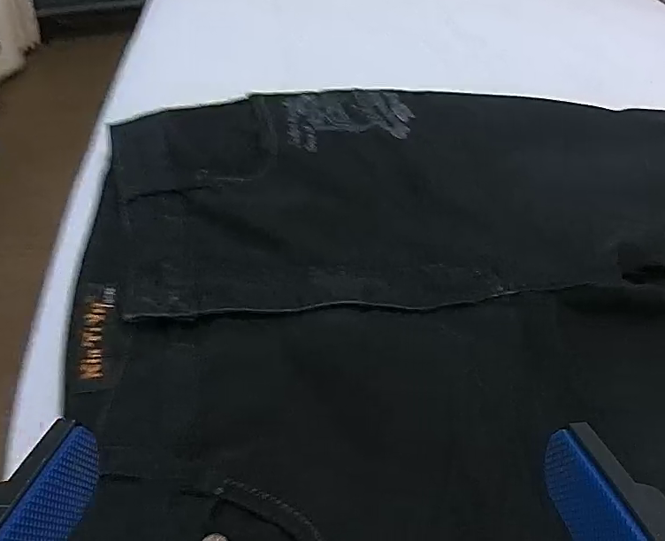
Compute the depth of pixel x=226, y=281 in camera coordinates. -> 12.2 inches
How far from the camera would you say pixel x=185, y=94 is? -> 17.8 inches
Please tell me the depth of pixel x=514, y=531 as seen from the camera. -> 8.7 inches
